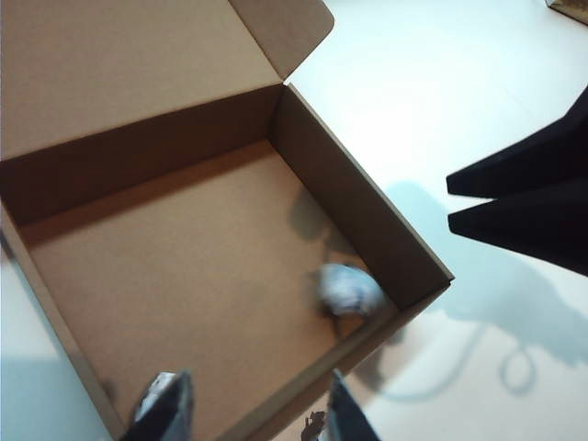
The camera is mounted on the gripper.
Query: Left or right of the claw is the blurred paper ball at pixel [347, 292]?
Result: Right
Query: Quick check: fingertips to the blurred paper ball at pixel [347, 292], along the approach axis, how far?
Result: 15.0 centimeters
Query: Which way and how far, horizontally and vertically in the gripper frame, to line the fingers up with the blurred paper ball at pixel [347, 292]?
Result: Right 3.8 centimeters, down 9.2 centimeters
